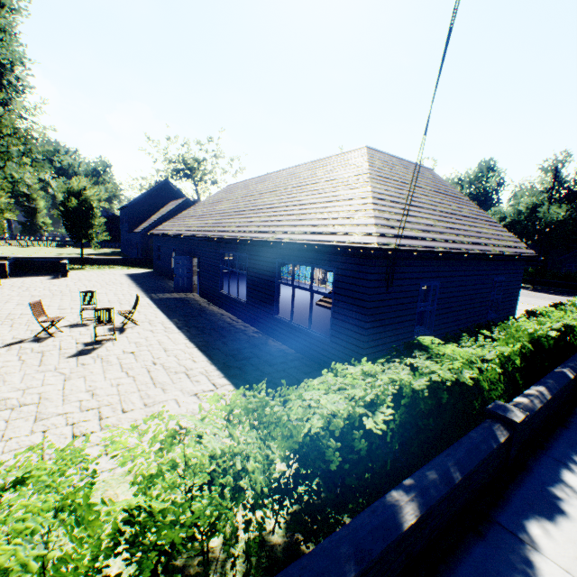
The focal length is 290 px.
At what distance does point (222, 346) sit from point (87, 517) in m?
7.64

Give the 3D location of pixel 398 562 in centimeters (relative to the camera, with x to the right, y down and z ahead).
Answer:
(111, 278, 293)

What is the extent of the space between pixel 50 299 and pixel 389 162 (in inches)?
676

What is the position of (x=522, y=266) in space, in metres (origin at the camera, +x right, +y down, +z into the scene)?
(10.05, -0.95, 12.39)

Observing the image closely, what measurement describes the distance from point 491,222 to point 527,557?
13.4m

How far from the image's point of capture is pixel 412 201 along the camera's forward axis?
9906mm

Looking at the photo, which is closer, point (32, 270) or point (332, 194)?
point (332, 194)

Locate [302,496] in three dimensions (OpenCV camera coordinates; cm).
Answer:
(13, 193, 268)

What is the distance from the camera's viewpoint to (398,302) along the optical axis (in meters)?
7.51

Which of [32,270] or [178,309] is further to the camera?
[32,270]

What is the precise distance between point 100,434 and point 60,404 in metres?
1.53

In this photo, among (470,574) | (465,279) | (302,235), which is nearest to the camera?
(470,574)

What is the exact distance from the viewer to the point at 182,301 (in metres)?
15.2

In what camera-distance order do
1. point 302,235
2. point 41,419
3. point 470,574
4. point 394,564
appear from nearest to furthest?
1. point 394,564
2. point 470,574
3. point 41,419
4. point 302,235

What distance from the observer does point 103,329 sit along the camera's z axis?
1029cm

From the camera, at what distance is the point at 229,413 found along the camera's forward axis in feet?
10.5

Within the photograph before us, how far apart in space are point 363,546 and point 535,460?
4189 millimetres

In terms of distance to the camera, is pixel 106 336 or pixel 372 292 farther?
pixel 106 336

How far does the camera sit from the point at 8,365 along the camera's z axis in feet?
23.9

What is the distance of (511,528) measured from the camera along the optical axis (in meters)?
3.63

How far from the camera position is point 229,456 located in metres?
2.24

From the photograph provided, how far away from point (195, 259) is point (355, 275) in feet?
41.7

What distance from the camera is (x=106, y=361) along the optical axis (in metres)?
7.78
